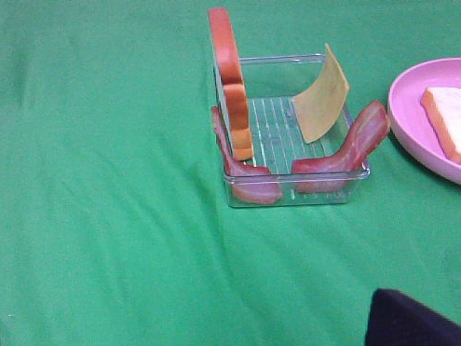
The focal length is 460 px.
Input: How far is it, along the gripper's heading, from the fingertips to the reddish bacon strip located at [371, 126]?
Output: 31.3 centimeters
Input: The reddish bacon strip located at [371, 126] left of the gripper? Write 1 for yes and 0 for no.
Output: 0
